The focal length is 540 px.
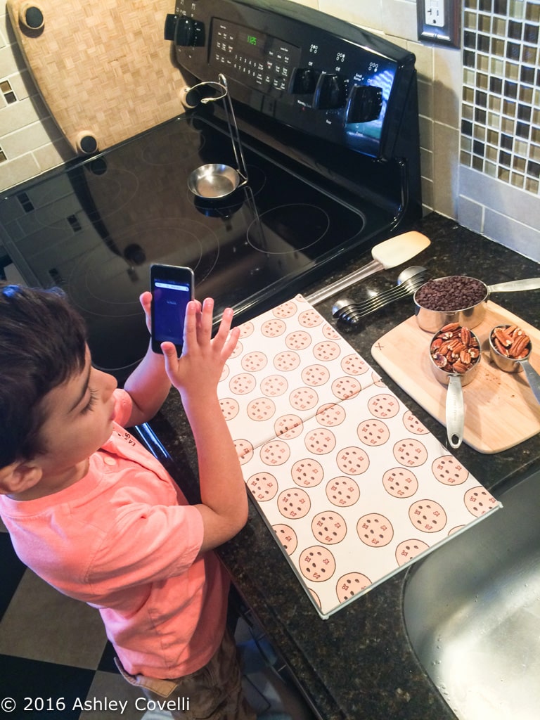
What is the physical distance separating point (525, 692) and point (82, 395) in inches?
25.3

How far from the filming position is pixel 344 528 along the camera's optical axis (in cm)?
65

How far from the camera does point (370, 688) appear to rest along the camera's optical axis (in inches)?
21.4

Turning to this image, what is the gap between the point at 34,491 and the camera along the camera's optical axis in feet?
2.03

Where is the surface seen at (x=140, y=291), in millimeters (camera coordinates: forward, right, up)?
(1068, -254, 135)

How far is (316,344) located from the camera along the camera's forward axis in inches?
34.1

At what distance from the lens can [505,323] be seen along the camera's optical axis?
0.79m

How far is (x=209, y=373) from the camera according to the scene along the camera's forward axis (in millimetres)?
703

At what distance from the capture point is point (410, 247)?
3.12ft

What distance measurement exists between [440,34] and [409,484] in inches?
26.0

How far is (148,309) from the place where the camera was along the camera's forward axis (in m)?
0.74

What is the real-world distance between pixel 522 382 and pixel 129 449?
54 centimetres

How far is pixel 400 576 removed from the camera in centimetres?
61

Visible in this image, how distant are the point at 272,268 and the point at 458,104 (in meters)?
0.41

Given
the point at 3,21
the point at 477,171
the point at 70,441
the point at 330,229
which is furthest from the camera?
the point at 3,21

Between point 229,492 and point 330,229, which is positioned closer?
point 229,492

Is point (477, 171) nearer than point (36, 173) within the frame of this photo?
Yes

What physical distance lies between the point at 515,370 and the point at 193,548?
1.58ft

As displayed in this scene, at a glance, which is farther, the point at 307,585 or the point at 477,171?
the point at 477,171

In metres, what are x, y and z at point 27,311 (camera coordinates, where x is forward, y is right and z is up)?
(0.53, -0.24, 0.05)

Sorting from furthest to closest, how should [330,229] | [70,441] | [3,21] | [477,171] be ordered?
[3,21] → [330,229] → [477,171] → [70,441]

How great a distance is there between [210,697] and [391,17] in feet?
3.72

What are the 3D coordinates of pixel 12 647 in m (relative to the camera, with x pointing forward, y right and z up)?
(1.49, -0.71, -0.79)
